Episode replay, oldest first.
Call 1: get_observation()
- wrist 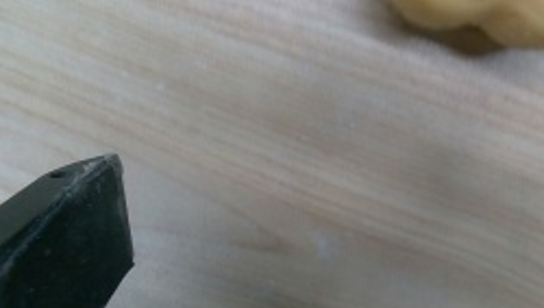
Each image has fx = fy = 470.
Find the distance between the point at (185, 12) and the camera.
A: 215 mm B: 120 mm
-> B
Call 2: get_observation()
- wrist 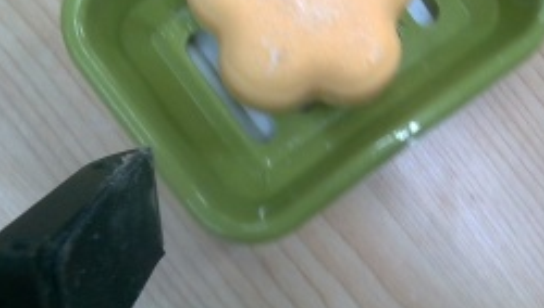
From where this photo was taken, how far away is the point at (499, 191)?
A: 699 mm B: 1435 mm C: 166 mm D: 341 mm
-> C
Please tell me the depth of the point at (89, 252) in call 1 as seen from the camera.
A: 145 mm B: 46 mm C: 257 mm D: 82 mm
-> D
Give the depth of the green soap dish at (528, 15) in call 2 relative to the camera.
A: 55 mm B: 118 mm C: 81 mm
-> B
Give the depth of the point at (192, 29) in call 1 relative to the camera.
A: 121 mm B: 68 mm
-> A
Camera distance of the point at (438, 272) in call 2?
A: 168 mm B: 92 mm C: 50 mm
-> A
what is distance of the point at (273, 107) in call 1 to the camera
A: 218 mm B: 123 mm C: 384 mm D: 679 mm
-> B
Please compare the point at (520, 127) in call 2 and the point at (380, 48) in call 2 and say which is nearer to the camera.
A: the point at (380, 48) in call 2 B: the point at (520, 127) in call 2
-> A
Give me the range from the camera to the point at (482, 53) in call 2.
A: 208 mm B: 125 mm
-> B
